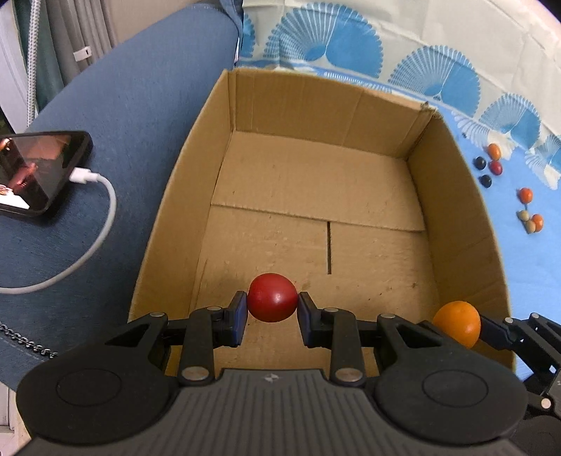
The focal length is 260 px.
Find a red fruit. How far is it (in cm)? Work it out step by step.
Pixel: (271, 295)
Opposite edges: (272, 273), (272, 322)
Size in the image = 322 - 273 = 49 px
Actual size ~ 2.8 cm
Depth = focal length * actual size / size in the image = 260 * 2.8 / 49 = 14.9 cm
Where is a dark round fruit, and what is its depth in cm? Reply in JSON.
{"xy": [480, 163], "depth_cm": 39.8}
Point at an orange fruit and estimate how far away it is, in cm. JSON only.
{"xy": [456, 319], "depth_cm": 13.2}
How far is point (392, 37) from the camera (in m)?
0.399
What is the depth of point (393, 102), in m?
0.272
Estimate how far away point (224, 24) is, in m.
0.373
